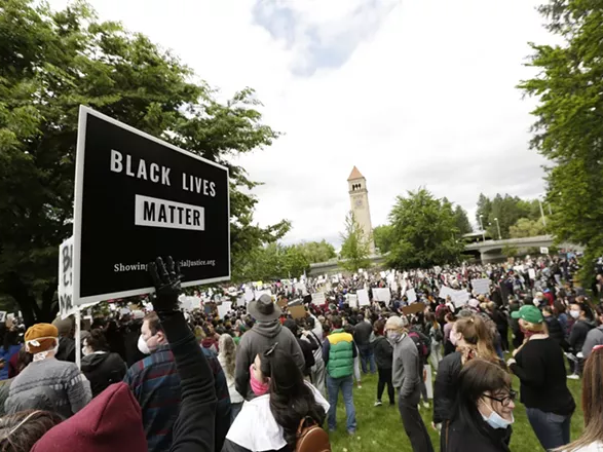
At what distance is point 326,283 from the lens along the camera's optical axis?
45560 millimetres

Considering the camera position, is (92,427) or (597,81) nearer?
(92,427)

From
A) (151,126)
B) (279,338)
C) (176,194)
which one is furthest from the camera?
(151,126)

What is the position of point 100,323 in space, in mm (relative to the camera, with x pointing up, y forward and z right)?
(-3397, 12267, -7022)

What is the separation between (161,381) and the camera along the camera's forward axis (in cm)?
245

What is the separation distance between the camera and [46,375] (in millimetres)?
3254

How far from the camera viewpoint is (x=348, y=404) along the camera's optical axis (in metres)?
6.00

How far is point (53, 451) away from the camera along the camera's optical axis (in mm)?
901

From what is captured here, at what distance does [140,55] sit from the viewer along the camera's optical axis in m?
10.8

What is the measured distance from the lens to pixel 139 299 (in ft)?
33.3

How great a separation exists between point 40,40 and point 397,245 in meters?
44.3

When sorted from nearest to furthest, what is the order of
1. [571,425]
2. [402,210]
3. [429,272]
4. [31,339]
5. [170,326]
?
[170,326] < [31,339] < [571,425] < [429,272] < [402,210]

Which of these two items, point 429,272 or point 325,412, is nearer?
point 325,412

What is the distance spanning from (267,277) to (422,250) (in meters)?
27.5

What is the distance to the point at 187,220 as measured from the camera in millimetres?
2194

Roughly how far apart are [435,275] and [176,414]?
115 ft

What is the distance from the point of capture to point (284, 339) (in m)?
4.30

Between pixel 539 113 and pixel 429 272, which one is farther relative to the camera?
pixel 429 272

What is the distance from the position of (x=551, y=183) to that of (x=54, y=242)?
20.3 m

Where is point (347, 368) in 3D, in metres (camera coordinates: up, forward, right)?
(-2.55, 6.11, 0.84)

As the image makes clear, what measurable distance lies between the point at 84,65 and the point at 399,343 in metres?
10.2

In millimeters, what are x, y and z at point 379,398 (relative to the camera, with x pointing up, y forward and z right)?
(-3658, 7222, 1669)

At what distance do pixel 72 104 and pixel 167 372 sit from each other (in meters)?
9.17
